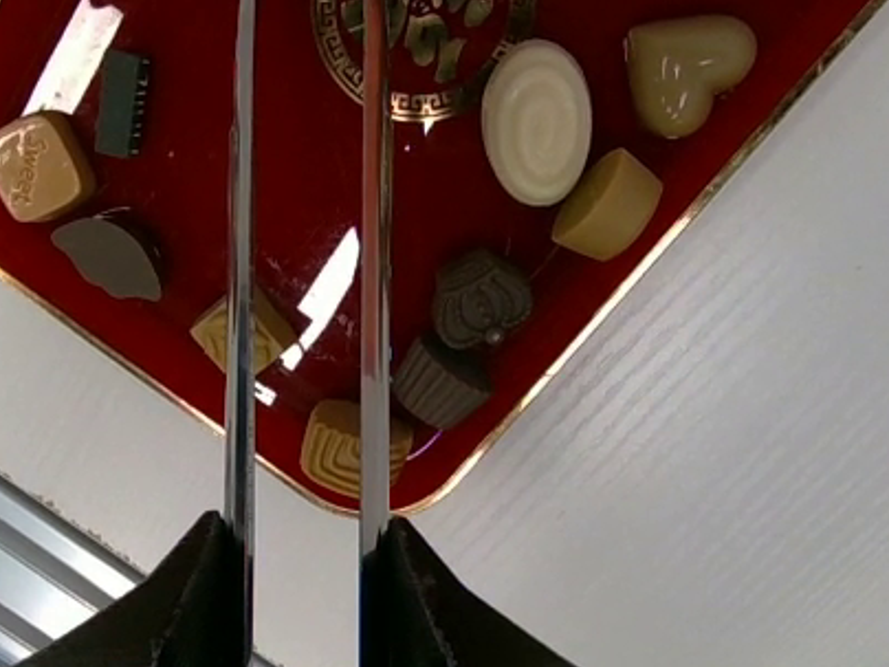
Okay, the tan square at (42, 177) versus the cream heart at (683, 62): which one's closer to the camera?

The cream heart.

